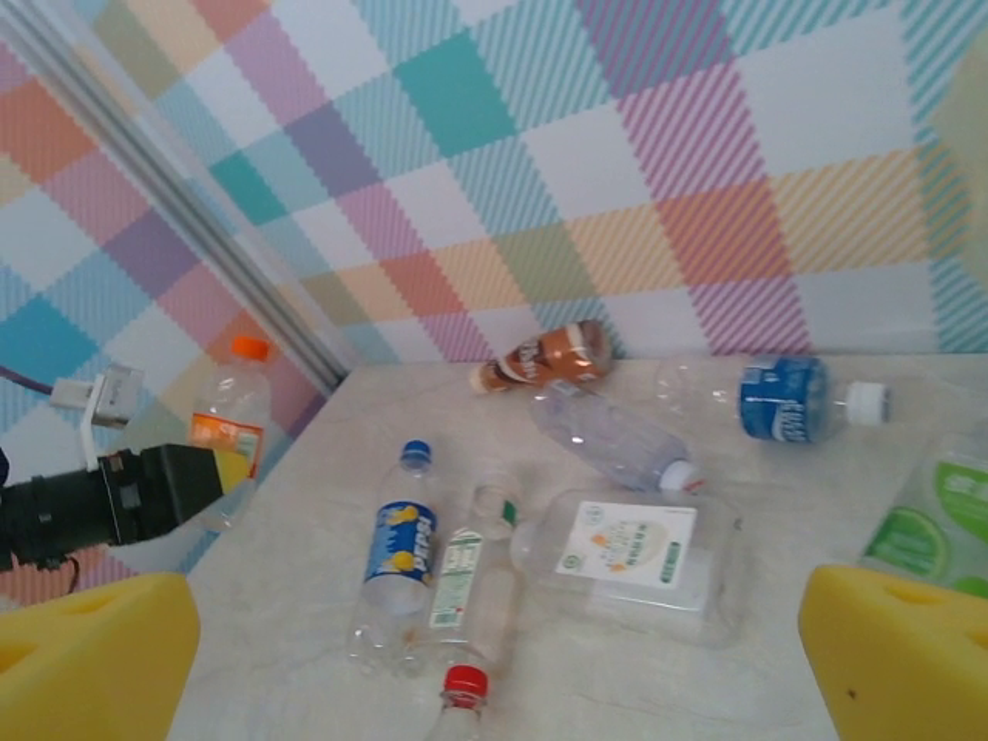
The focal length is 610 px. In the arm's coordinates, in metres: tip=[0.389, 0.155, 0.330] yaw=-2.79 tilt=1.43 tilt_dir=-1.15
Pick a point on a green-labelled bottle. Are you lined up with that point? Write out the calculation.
Green-labelled bottle: pixel (927, 527)
Going straight down, the gripper lands: below the picture
Offset right in the picture ≈ 0.127 m
Offset up in the picture ≈ 0.154 m
Picture right, in the arm's axes = (cos(yaw), sin(yaw)) = (cos(-2.79), sin(-2.79)) = (-0.939, -0.344)
Picture up, in the arm's axes = (-sin(yaw), cos(yaw)) = (0.344, -0.939)
Move = offset right * picture right + offset up * picture up = 0.127 * (-0.939, -0.344) + 0.154 * (0.344, -0.939) = (-0.066, -0.188) m
Target = tip + move = (0.389, 0.155) + (-0.066, -0.188) = (0.323, -0.033) m
Distance to move = sqrt((-0.066)^2 + (-0.188)^2) = 0.199 m
Lined up (within 0.02 m)? 0.199 >= 0.02, so no
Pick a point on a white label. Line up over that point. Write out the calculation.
White label: pixel (625, 558)
Going straight down, the gripper lands: below the picture
Offset right in the picture ≈ -0.035 m
Offset up in the picture ≈ 0.200 m
Picture right, in the arm's axes = (cos(yaw), sin(yaw)) = (cos(-2.79), sin(-2.79)) = (-0.939, -0.344)
Picture up, in the arm's axes = (-sin(yaw), cos(yaw)) = (0.344, -0.939)
Move = offset right * picture right + offset up * picture up = -0.035 * (-0.939, -0.344) + 0.200 * (0.344, -0.939) = (0.102, -0.176) m
Target = tip + move = (0.389, 0.155) + (0.102, -0.176) = (0.491, -0.021) m
Distance to move = sqrt(0.102^2 + (-0.176)^2) = 0.203 m
Lined up to begin with (within 0.02 m)? 0.203 >= 0.02, so no
